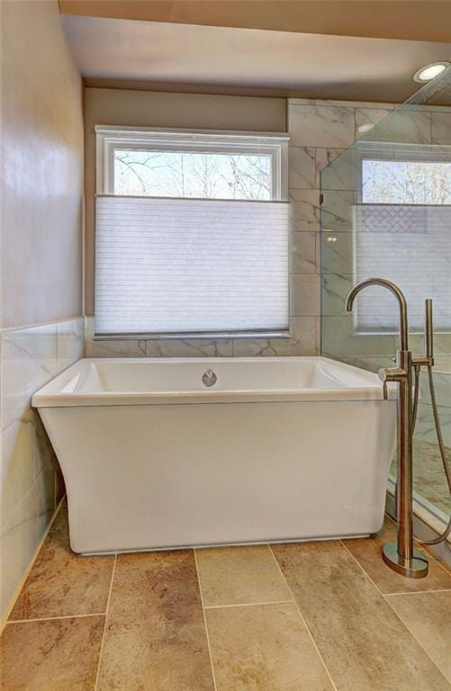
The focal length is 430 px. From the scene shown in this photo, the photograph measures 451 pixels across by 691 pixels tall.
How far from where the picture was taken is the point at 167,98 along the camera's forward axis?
2.77 metres

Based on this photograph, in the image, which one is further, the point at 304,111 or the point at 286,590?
the point at 304,111

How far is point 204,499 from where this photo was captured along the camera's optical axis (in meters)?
1.68

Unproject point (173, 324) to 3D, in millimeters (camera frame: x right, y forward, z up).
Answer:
(-338, 2799, 137)

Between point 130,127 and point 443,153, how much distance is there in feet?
5.97

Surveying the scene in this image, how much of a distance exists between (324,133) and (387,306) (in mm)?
1409

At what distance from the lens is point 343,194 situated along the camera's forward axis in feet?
8.70

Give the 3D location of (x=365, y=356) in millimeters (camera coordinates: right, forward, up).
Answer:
(768, 2367, -62)

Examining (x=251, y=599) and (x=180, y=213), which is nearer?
(x=251, y=599)

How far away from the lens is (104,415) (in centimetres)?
158

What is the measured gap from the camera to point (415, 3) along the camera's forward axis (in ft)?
7.08

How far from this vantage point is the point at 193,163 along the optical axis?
9.35ft

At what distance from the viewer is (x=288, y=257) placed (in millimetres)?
2904

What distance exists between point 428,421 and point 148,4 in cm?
234

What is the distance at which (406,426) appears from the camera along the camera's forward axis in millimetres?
1615

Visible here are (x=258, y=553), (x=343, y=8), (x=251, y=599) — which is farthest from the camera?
(x=343, y=8)

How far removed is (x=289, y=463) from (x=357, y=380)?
0.57 m

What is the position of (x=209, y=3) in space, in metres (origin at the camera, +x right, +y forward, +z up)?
(-0.08, 2.07, 1.64)

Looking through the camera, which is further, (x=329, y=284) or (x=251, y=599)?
(x=329, y=284)

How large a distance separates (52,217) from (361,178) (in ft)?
5.51

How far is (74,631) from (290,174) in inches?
106

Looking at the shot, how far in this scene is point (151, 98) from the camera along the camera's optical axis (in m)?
2.76

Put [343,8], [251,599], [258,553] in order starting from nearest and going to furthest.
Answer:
[251,599] → [258,553] → [343,8]
